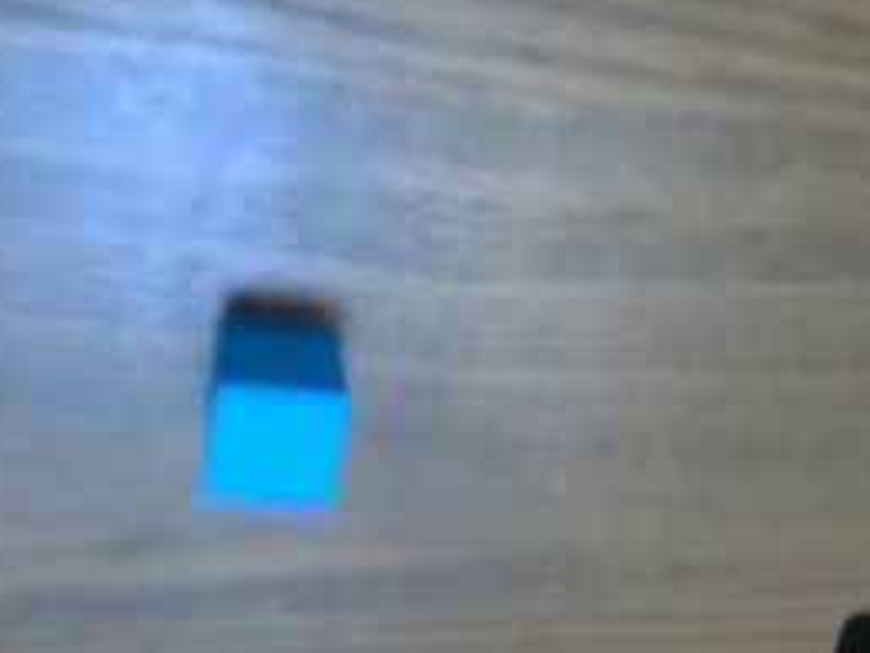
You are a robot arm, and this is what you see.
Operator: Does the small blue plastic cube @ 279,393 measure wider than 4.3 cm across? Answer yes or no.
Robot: No.
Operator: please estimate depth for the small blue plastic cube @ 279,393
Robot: 20.5 cm.
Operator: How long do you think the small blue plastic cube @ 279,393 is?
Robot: 3.7 cm.
